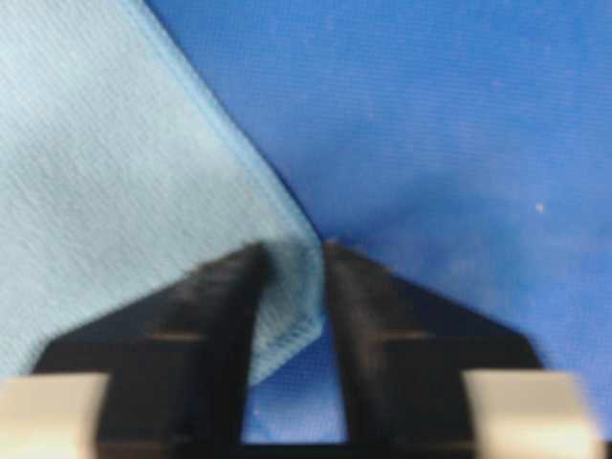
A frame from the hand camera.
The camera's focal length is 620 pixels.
In this image, the depth of the spot at column 66, row 320 is roughly 161 mm.
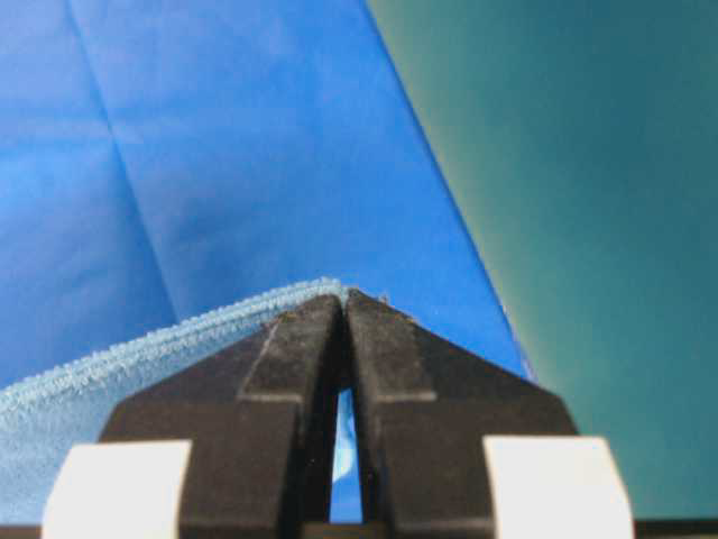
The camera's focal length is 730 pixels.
In this image, the depth of the spot at column 635, row 61 is roughly 416 mm.
